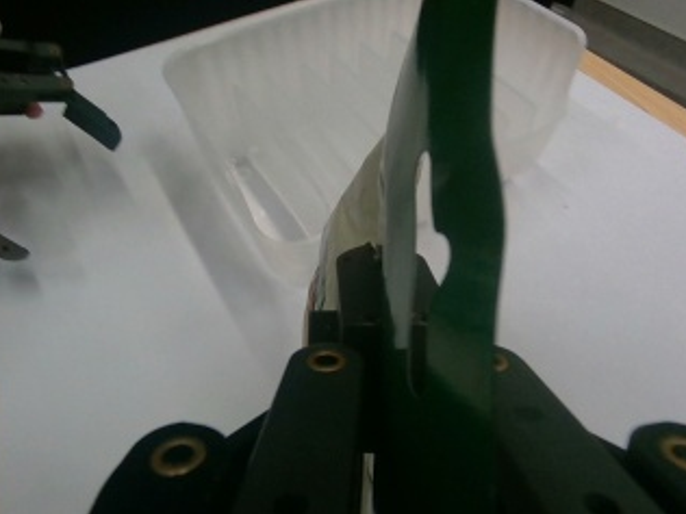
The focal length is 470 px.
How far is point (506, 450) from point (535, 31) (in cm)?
33.2

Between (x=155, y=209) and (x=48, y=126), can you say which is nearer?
(x=155, y=209)

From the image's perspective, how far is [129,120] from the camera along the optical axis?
0.390 meters

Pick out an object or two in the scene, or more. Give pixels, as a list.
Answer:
- clear plastic bin (309, 129)
- pouch (452, 159)

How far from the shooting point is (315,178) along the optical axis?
33.8 cm

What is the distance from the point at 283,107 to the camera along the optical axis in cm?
34.2

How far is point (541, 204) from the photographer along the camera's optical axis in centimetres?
32.7

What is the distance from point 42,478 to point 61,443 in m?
0.017

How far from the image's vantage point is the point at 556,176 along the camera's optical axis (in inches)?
13.50

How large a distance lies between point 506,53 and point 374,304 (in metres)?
0.313

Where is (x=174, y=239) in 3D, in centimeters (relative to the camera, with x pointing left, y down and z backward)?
(11.4, -1.2, -31.7)

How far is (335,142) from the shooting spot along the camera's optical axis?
0.356 m

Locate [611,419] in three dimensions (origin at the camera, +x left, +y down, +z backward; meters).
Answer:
(-0.137, 0.083, -0.242)

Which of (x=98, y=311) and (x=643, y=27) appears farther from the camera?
(x=643, y=27)

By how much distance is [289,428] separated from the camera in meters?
0.059

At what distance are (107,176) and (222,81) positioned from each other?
0.121m

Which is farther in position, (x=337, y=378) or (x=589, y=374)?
(x=589, y=374)

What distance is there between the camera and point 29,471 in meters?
0.233
